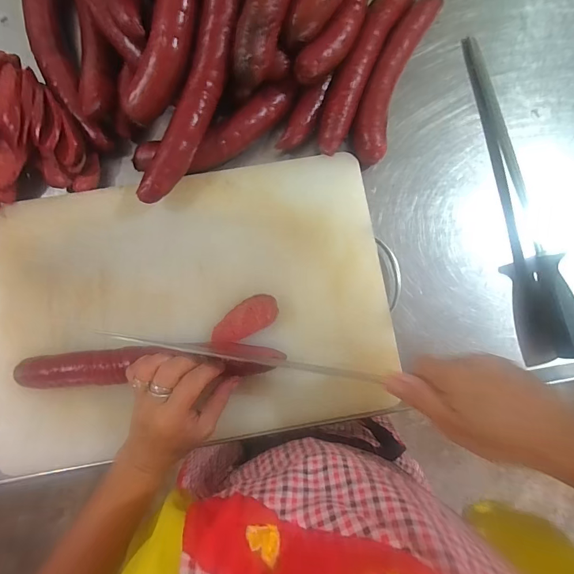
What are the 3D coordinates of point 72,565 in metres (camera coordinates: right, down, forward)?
(-0.176, 0.227, 0.285)

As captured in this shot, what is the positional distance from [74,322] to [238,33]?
13.95 inches

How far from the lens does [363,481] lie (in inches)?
9.63

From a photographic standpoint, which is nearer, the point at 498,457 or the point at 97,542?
the point at 498,457

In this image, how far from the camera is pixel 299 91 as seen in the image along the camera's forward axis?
411mm

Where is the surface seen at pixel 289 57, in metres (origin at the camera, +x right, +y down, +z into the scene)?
(0.003, -0.260, 0.385)

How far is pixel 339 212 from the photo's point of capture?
39.9cm

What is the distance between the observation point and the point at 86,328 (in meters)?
0.38

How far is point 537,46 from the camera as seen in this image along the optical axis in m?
0.47

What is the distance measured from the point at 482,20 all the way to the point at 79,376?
665 mm

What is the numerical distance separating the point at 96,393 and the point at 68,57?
0.42 m

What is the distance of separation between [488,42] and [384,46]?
0.536ft

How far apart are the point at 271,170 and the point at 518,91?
345 mm

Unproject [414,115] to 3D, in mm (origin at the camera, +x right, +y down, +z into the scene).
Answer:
(164, -221, 446)

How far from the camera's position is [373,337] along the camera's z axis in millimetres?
382

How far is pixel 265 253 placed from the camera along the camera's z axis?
0.40 metres

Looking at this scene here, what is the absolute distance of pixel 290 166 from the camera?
41.1 centimetres

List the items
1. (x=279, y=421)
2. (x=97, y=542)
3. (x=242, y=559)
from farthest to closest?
(x=279, y=421), (x=97, y=542), (x=242, y=559)

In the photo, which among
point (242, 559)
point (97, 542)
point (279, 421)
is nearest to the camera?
point (242, 559)

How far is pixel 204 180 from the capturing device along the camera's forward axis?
0.41 meters

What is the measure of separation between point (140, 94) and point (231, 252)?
19.3 centimetres

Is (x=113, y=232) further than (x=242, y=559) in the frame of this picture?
Yes

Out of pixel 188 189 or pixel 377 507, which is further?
pixel 188 189
